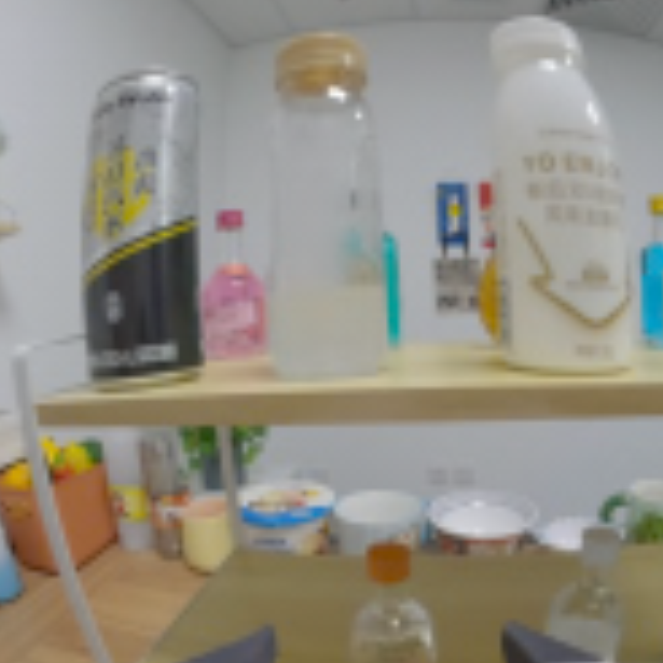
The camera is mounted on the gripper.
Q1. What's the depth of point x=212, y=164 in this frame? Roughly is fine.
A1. about 1995 millimeters

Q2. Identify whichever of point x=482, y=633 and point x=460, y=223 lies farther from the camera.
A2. point x=460, y=223

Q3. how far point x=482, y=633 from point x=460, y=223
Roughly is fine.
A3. about 1838 millimeters

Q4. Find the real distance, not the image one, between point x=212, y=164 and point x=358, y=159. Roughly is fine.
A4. about 2033 millimeters

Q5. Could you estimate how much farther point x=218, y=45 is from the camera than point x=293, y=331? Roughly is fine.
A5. about 1811 millimeters

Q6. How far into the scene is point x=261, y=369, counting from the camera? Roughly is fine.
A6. about 222 millimeters

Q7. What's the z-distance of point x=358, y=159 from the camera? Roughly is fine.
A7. about 168 millimeters

